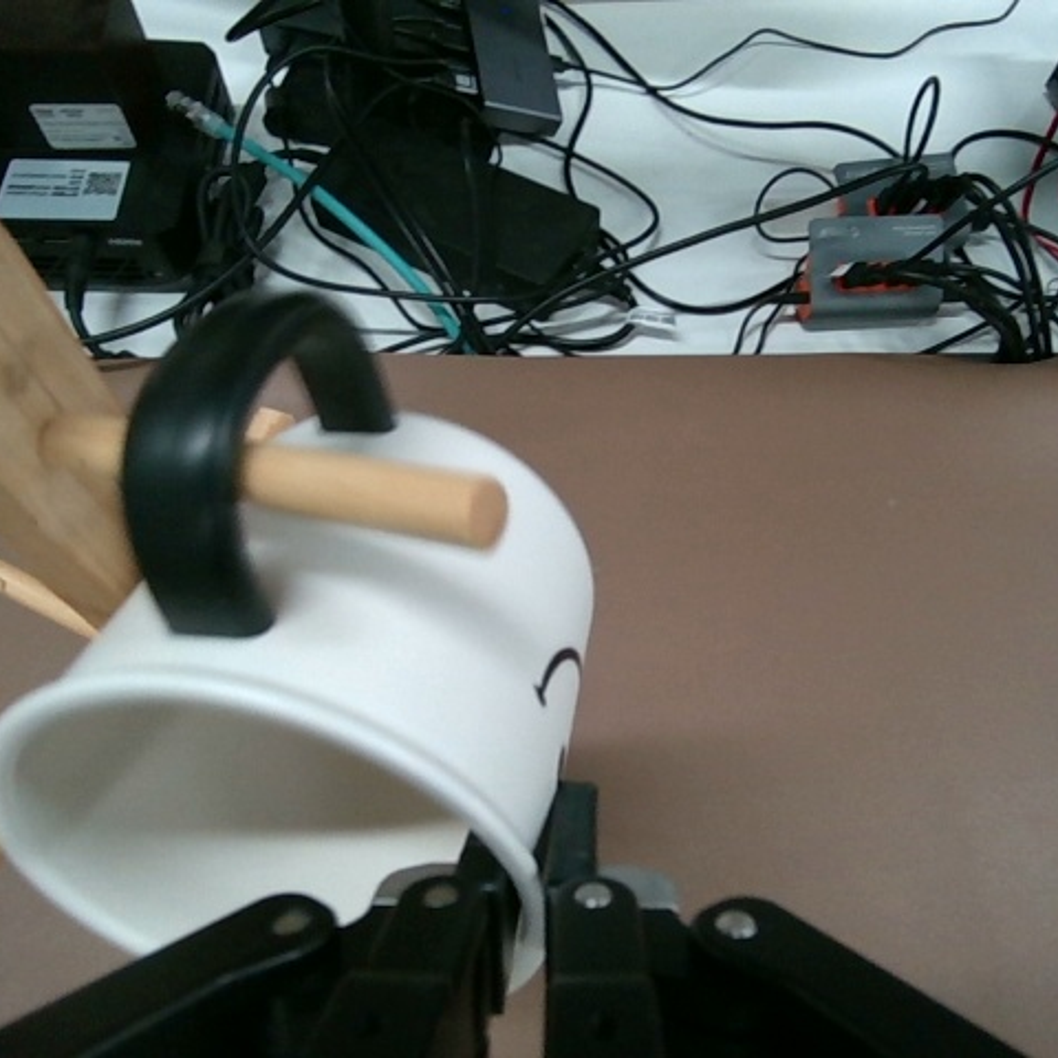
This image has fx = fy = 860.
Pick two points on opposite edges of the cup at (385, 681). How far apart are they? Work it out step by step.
Physical span ≈ 7.8 cm
Opposite edges: (94, 641), (574, 708)
Span in the image = √((574 − 94)² + (708 − 641)²) = 485 px
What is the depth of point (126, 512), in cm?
10.5
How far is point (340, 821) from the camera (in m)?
0.183
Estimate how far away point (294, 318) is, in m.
0.120
